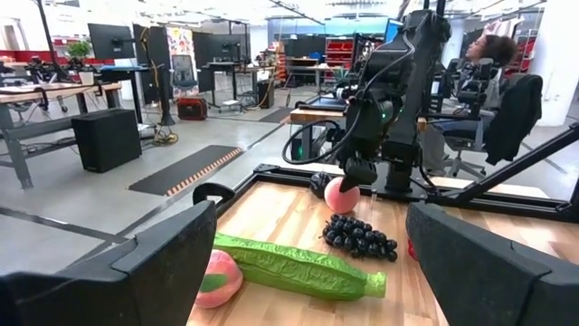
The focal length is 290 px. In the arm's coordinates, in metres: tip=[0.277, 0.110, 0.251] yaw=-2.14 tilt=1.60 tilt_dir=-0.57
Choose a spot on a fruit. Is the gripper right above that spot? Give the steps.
Fruit: pixel (288, 268)
Where the gripper would land: below the image
Gap right in the image ≈ -0.017 m
Gap up in the image ≈ 0.255 m
Image right, in the arm's axes = (cos(yaw), sin(yaw)) = (cos(-2.14), sin(-2.14)) = (-0.539, -0.842)
Image up, in the arm's axes = (-sin(yaw), cos(yaw)) = (0.842, -0.539)
Move = gap right × image right + gap up × image up = -0.017 × (-0.539, -0.842) + 0.255 × (0.842, -0.539) = (0.224, -0.123) m
New position = tip + move = (0.277, 0.110) + (0.224, -0.123) = (0.501, -0.013) m
Length of the move = √(0.224² + (-0.123)²) = 0.256 m
Lined up (within 0.02 m)? 0.256 ≥ 0.02, so no
